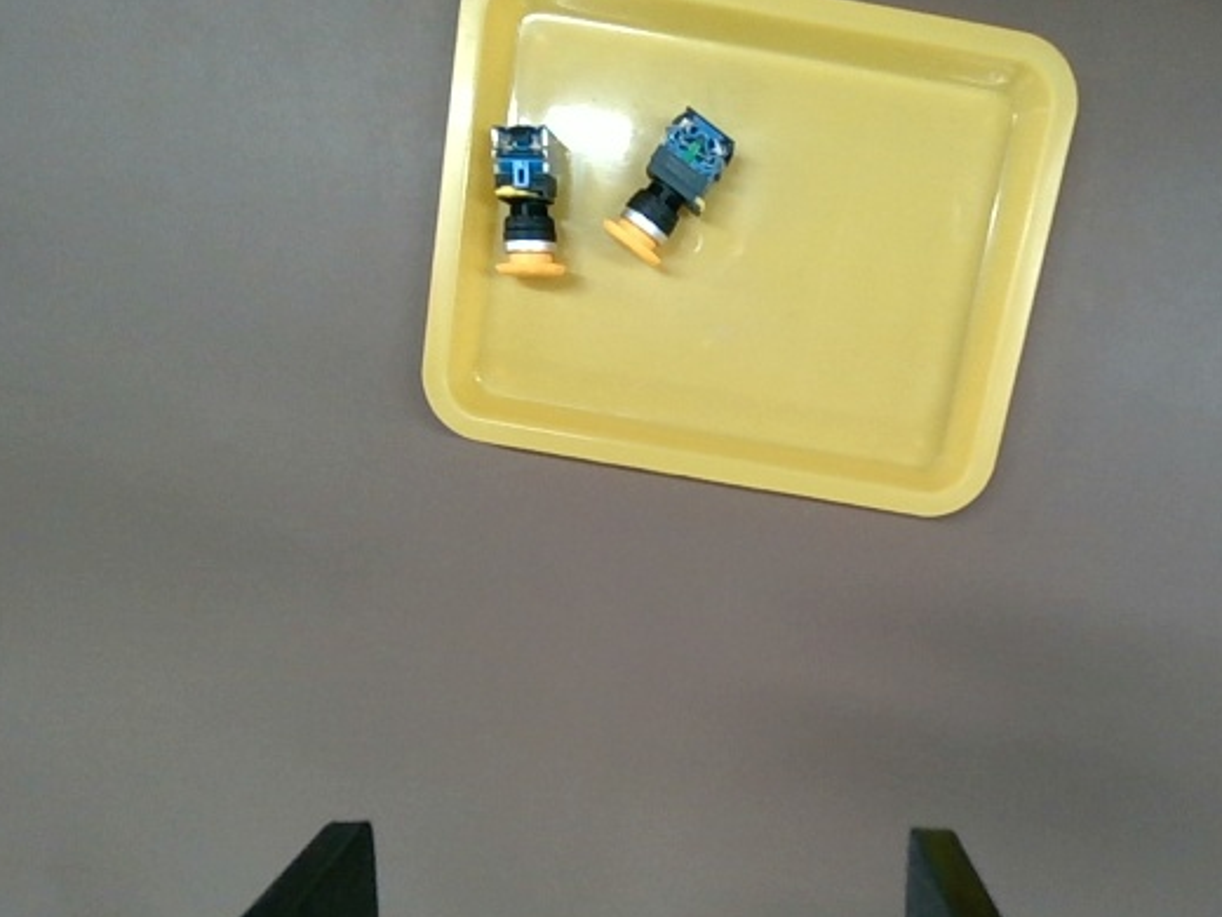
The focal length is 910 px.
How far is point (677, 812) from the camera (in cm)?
60.3
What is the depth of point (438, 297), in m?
0.515
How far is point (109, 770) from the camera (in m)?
0.607
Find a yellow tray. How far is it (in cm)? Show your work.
Location: (823, 342)
Endpoints: (446, 181), (1033, 287)
Apparent size = √((1033 - 446)² + (287 - 181)²) = 596 px
True size ≈ 33.3 cm
Distance = focal length · true size / apparent size = 910 · 33.3 / 596 = 50.8 cm
